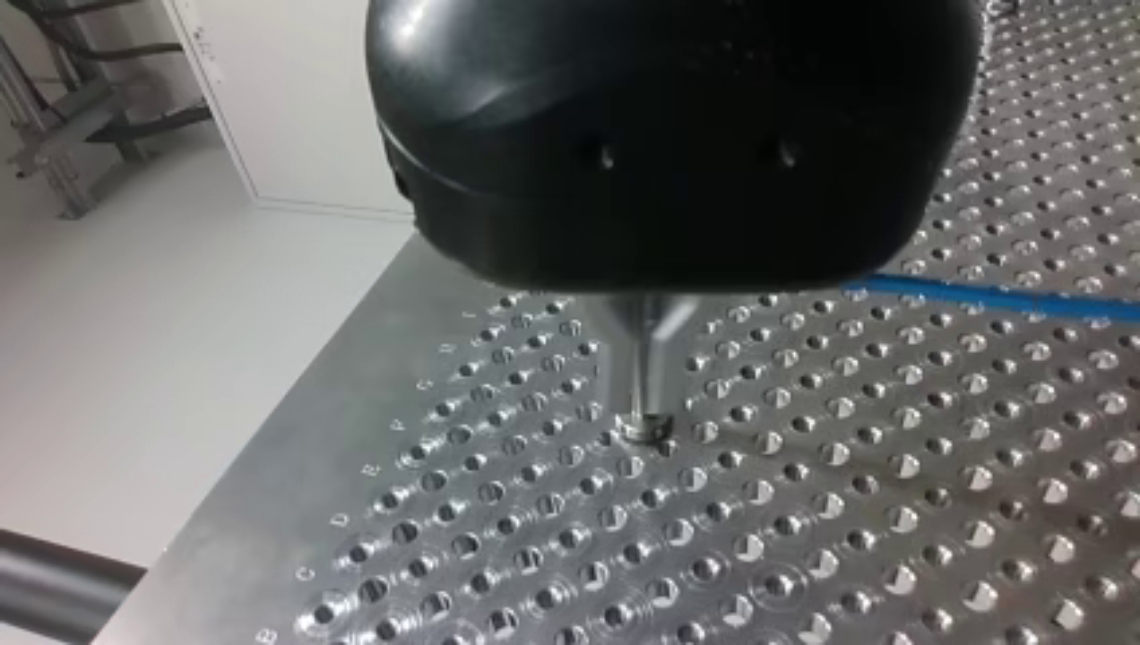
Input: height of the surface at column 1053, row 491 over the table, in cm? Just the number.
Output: 0
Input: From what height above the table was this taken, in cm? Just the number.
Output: 21
